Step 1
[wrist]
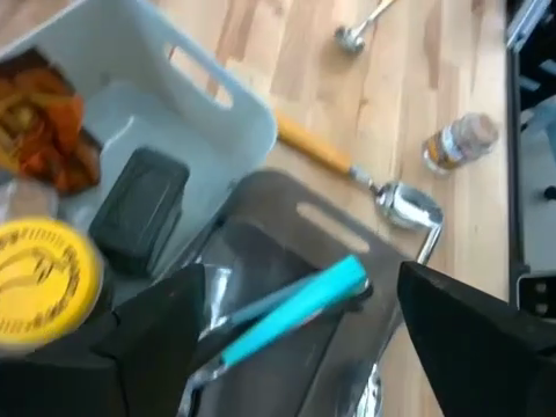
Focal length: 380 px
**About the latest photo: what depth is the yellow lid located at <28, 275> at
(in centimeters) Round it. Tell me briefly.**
Depth: 14 centimetres.

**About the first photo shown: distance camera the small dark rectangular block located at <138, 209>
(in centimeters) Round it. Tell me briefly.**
Somewhere near 19 centimetres.

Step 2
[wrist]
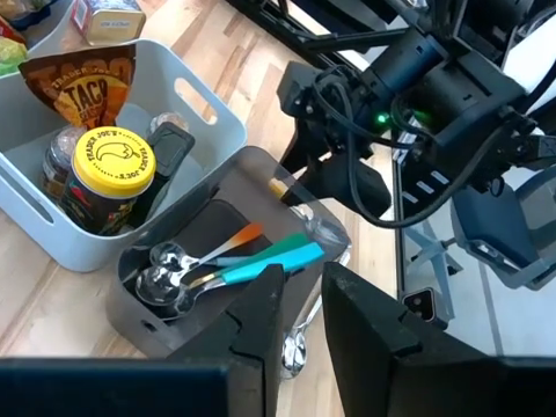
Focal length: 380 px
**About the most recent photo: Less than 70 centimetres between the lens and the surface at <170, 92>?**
Yes.

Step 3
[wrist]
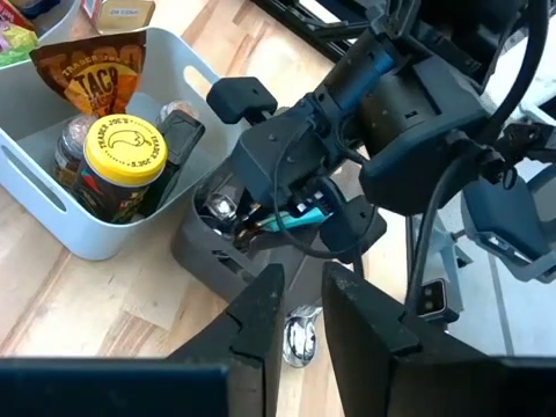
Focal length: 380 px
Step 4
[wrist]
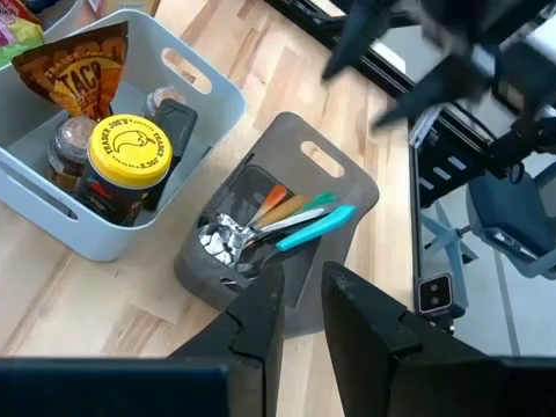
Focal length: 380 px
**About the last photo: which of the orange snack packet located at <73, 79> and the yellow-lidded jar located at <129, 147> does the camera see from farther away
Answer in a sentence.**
The farther one is the orange snack packet.

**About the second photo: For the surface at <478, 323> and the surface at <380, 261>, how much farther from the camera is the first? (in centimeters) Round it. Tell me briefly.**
Roughly 156 centimetres farther from the camera.

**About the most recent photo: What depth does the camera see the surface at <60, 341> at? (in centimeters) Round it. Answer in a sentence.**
I'd say 25 centimetres.

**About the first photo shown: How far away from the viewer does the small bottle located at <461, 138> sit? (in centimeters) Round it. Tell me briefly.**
Maybe 33 centimetres.

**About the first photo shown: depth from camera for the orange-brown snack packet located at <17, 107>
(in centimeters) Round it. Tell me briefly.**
Roughly 19 centimetres.

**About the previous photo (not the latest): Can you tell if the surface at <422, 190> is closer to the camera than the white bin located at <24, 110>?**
Yes.

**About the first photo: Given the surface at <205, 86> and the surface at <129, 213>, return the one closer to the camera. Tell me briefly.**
The surface at <129, 213>, I think.

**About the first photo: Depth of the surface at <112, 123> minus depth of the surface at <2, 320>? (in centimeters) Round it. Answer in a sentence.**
My estimate is 14 centimetres.

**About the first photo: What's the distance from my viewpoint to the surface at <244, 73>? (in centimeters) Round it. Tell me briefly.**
Looks like 33 centimetres.

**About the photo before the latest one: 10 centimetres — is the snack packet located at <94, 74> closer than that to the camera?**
No.

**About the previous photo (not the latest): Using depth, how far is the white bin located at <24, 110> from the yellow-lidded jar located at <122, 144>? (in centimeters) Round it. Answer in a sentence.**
They're about 12 centimetres apart.

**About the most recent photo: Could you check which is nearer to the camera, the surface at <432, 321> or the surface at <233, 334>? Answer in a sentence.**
The surface at <233, 334> is the nearer one.

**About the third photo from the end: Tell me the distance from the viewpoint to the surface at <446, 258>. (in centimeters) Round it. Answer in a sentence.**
That's 205 centimetres.

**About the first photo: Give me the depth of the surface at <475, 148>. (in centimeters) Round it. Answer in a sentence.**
It's 33 centimetres away.

